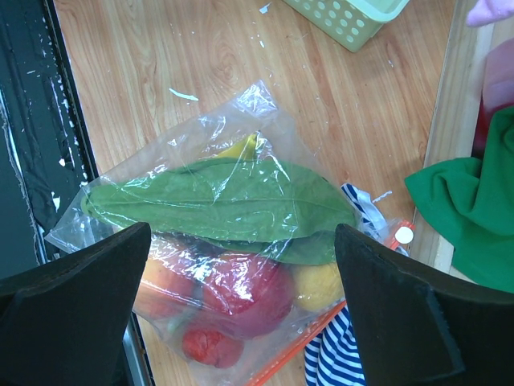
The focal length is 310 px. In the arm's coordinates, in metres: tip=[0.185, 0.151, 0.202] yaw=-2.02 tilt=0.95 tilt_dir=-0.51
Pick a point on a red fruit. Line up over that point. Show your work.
Red fruit: pixel (206, 346)
Spot straight below the gripper: (235, 225)
Error right in the image ≈ -0.024 m
Error up in the image ≈ -0.107 m
Image right, in the arm's axes = (cos(yaw), sin(yaw)) = (cos(-2.02), sin(-2.02)) = (-0.434, -0.901)
Image up, in the arm's axes = (-sin(yaw), cos(yaw)) = (0.901, -0.434)
Move = error right × image right + error up × image up = -0.024 × (-0.434, -0.901) + (-0.107) × (0.901, -0.434) = (-0.086, 0.068) m
New position = tip + move = (0.185, 0.151) + (-0.086, 0.068) = (0.099, 0.219) m
Distance to move = √((-0.086)² + 0.068²) = 0.110 m
Lined up to begin with (within 0.02 m)? 0.110 ≥ 0.02, so no
